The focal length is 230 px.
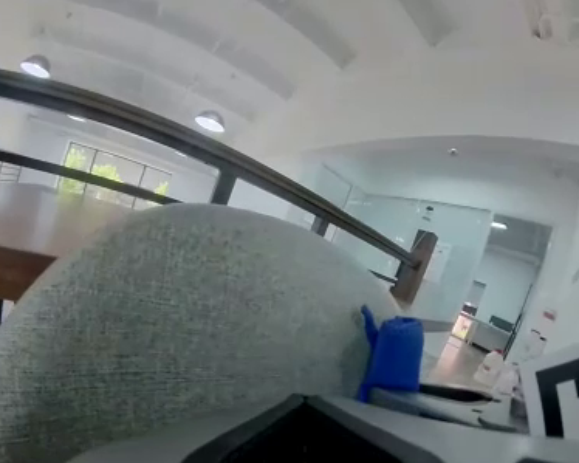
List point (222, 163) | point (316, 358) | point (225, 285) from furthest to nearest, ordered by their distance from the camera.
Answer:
point (222, 163) → point (316, 358) → point (225, 285)

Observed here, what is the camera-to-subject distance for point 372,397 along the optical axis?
0.145 metres

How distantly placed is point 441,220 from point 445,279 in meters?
0.992

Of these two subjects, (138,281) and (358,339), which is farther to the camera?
(358,339)

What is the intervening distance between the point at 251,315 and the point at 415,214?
14.414ft

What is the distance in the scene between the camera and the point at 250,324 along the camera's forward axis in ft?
0.386

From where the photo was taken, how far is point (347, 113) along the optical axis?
2982 mm

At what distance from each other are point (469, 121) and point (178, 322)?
96.51 inches

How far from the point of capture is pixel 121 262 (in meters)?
0.085

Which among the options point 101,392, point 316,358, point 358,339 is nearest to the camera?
point 101,392

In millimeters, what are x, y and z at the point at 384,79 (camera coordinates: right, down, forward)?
(1125, -1912, 2627)

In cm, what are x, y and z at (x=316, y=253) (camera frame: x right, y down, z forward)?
(1.9, 1.5, 16.4)

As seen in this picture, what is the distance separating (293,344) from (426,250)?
1.941 m

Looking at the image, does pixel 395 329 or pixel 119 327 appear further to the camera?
pixel 395 329

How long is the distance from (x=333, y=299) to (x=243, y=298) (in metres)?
0.071

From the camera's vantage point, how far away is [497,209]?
9.416 feet

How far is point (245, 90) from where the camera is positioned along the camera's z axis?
4.493 metres

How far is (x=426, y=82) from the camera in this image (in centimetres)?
213.0

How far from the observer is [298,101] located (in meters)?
4.148

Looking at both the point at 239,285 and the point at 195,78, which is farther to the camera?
the point at 195,78

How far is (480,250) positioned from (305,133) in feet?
10.414

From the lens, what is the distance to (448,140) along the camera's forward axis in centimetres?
187.2

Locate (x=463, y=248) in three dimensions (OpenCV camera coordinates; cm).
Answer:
(266.0, 15.4, 309.4)
